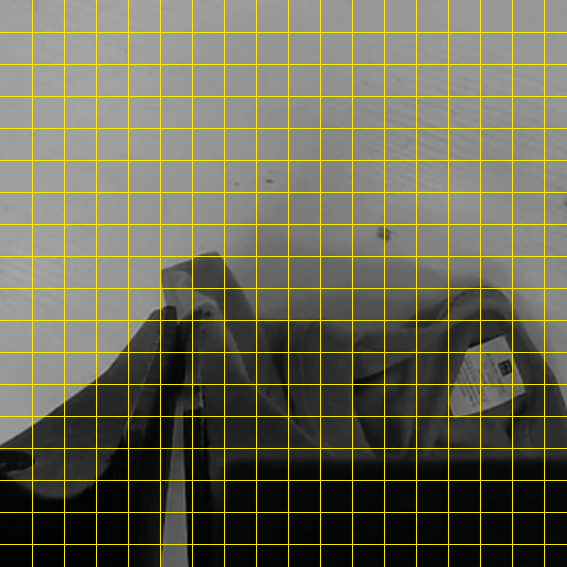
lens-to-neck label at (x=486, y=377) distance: 0.30 m.
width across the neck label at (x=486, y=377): 0.03 m.
